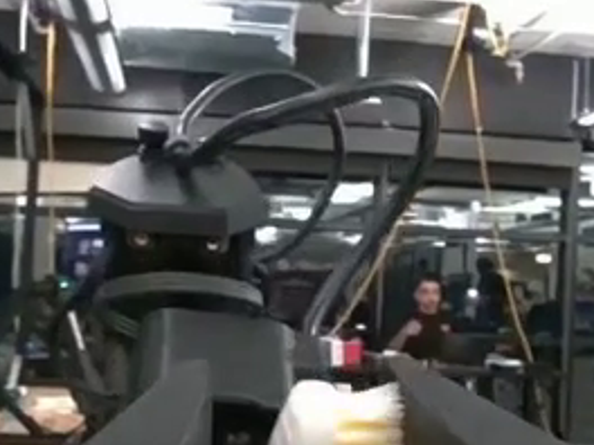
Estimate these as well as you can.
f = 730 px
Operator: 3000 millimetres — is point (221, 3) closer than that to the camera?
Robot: No.
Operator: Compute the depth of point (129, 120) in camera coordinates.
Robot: ~502.1 centimetres.
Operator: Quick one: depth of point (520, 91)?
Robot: ~518.0 centimetres.
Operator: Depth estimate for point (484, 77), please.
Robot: ~518.0 centimetres.
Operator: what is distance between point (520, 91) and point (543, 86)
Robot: ~15.6 centimetres.
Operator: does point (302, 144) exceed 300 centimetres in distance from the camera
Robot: Yes.
